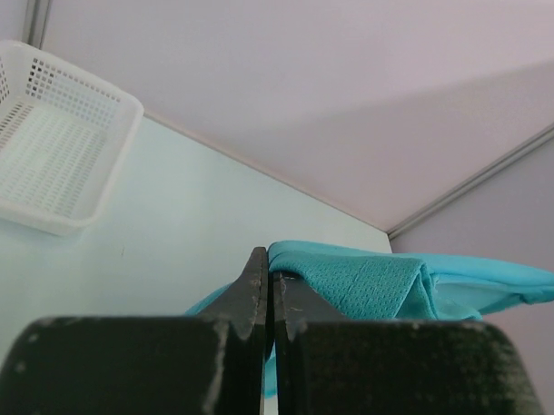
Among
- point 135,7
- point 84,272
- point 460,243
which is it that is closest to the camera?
point 84,272

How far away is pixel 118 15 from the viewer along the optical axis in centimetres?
73.0

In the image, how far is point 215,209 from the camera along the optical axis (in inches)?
33.69

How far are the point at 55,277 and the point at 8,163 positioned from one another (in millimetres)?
230

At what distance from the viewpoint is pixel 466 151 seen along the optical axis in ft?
3.39

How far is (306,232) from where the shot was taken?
101.7 cm

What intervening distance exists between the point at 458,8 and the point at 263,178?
0.61 m

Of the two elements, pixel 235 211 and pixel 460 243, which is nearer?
pixel 235 211

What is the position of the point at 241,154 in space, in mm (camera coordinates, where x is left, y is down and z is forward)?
(102, -150, 1016)

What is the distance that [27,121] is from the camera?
683 mm

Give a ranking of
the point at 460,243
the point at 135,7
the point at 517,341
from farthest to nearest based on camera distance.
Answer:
the point at 460,243, the point at 517,341, the point at 135,7

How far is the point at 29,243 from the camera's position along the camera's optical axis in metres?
0.57

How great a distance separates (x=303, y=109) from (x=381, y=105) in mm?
200

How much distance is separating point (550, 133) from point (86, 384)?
1.23 metres

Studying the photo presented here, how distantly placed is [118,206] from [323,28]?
22.29 inches

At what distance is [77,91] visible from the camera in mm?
719

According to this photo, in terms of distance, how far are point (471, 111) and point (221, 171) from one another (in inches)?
26.72

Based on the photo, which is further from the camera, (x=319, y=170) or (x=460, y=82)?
(x=319, y=170)

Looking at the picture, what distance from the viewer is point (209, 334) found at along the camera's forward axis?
1.35 inches

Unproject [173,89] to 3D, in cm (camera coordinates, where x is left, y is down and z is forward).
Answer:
(25.2, -28.6, 85.9)

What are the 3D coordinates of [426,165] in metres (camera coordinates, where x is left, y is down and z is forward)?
(-0.452, -0.126, 1.072)

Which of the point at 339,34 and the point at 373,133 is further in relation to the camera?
the point at 373,133

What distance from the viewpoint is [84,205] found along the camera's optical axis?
64.5cm
